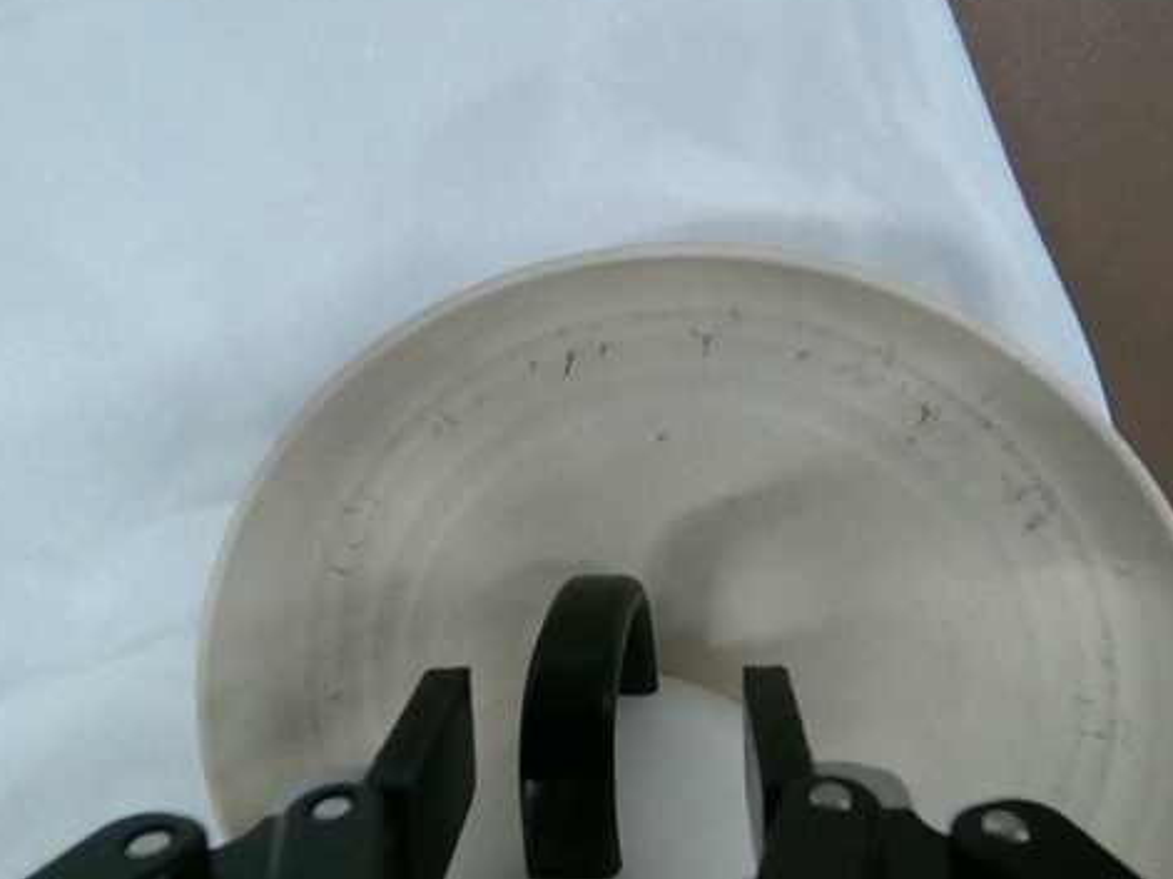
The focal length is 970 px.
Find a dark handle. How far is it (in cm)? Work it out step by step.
Position in the image: (593, 658)
Edges: (559, 877), (609, 577)
Span in the image = √((609 − 559)² + (877 − 577)²) = 304 px
Actual span ≈ 5.8 cm
Distance from the camera = focal length × actual span ÷ span in the image = 970 × 5.8 ÷ 304 = 18.5 cm
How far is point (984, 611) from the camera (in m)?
0.227
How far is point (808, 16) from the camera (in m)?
0.214
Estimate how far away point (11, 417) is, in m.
0.252
